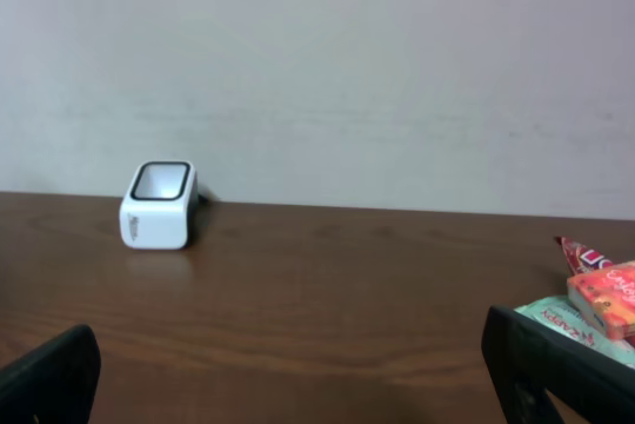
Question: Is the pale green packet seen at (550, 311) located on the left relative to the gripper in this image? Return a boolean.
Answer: False

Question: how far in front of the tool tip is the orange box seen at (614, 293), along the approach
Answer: Roughly 19.6cm.

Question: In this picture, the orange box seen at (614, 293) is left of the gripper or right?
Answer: Right.

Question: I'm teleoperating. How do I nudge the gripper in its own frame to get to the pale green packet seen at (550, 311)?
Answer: 25.3cm right, 16.3cm down, 21.4cm forward.

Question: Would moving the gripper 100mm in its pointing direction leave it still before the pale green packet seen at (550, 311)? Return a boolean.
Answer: True

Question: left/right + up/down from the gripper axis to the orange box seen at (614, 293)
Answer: 28.6cm right, 12.9cm down.

